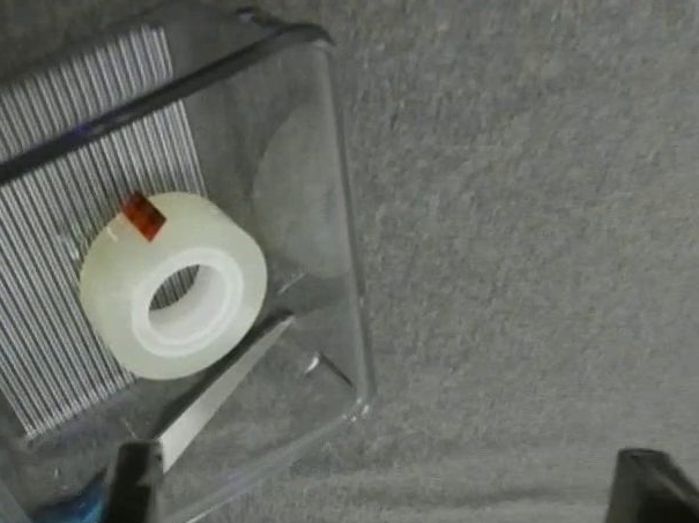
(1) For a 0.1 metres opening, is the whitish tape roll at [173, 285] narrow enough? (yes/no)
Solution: yes
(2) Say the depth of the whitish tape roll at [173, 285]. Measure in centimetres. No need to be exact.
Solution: 27 centimetres
